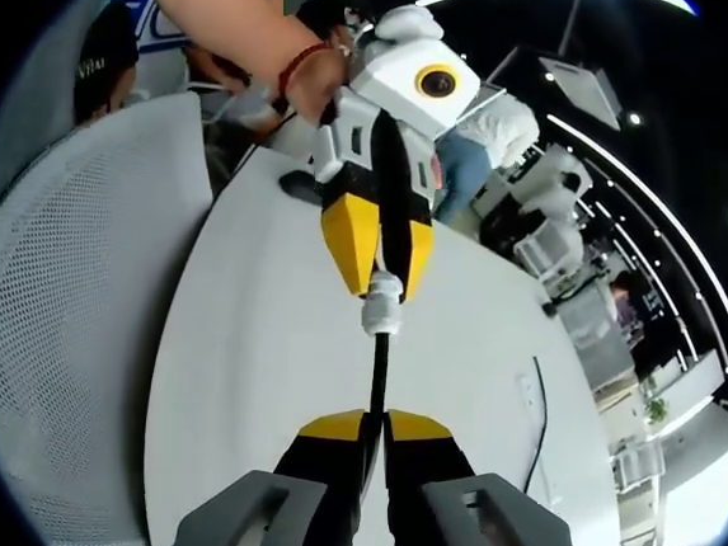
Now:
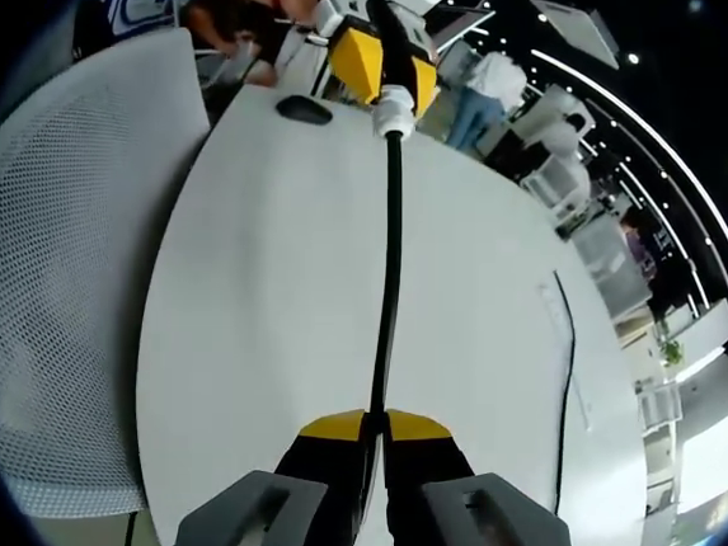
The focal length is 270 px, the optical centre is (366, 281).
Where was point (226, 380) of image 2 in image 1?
[221, 467]
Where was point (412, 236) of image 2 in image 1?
[395, 337]
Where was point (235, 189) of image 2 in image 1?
[233, 281]
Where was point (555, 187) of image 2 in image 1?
[548, 251]
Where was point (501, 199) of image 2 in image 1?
[489, 282]
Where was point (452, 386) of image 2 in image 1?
hidden
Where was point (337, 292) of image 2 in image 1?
[319, 396]
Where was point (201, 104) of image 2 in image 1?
[204, 173]
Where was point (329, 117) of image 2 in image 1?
hidden
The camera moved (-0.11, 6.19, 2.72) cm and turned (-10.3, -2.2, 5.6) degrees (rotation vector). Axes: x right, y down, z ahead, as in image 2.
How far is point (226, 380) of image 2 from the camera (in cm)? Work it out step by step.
Same point in image 1: (221, 467)
Lens distortion: too large to triangulate
Estimated depth ≈ 15.6 cm
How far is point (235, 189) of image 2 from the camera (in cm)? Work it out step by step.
Same point in image 1: (233, 281)
Lens distortion: too large to triangulate
Estimated depth ≈ 24.9 cm
